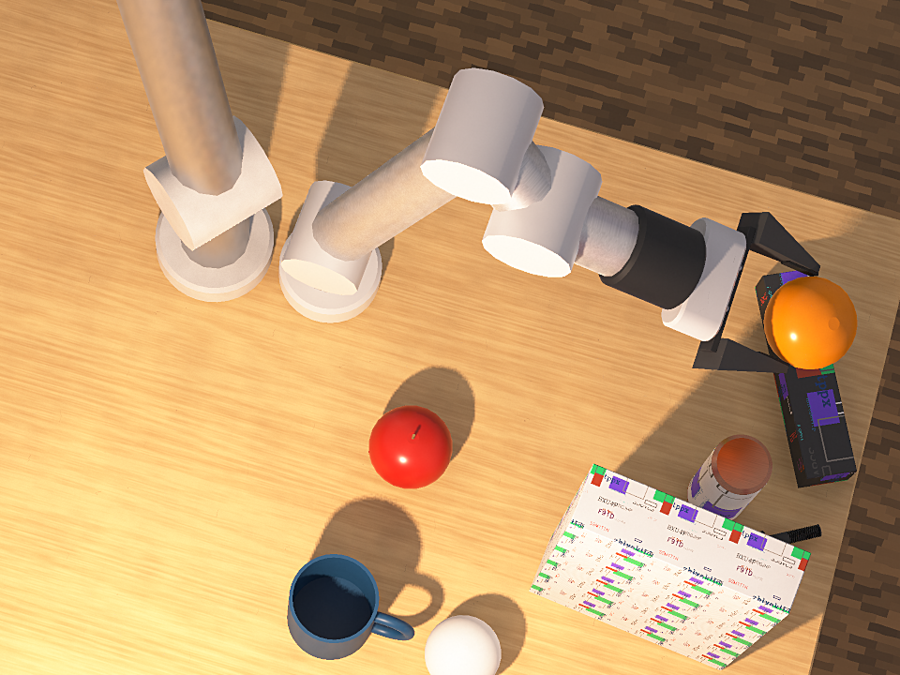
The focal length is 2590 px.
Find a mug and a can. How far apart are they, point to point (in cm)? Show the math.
Mug: pixel (337, 608), depth ≈ 228.2 cm
Can: pixel (731, 476), depth ≈ 220.9 cm
Offset across the image ≈ 36.0 cm
Depth offset = 228.2 - 220.9 = 7.3 cm
Distance = √(offset across the image² + depth offset²) = √(36.0² + 7.3²) = 36.7 cm
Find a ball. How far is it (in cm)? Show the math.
Position in the image: (462, 648)
Edges: (426, 645), (500, 645)
Size in pixels = 500 - 426 = 74 px
Physical size ≈ 6.4 cm
Depth = focal length × physical size / size in pixels = 2590 × 6.4 / 74 = 224.0 cm
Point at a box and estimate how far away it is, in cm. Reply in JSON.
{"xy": [667, 569], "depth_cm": 203.2}
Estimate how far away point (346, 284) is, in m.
2.245
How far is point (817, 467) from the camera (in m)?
2.315
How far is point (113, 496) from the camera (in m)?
2.298
